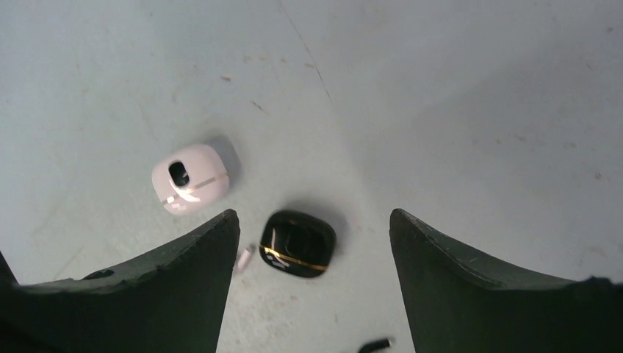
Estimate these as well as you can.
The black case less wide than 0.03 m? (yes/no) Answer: No
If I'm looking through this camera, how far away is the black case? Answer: 0.219 m
